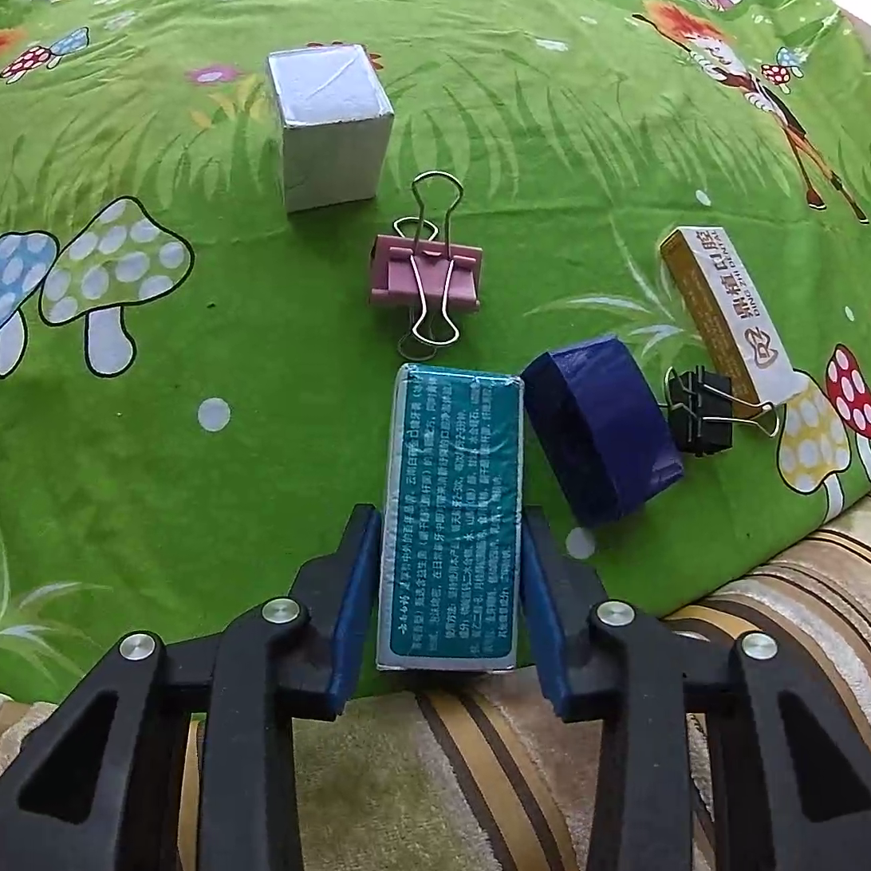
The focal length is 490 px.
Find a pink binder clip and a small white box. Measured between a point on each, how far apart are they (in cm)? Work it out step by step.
Pink binder clip: pixel (423, 275), depth ~ 13.4 cm
Small white box: pixel (331, 99), depth ~ 12.4 cm
Difference across the image ~ 6.1 cm
Depth difference = 13.4 - 12.4 = 1.0 cm
Distance = sqrt(difference across the image**2 + depth difference**2) = sqrt(6.1**2 + 1.0**2) = 6.2 cm
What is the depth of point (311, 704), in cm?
6.5
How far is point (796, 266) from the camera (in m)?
0.209
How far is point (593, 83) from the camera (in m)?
0.221
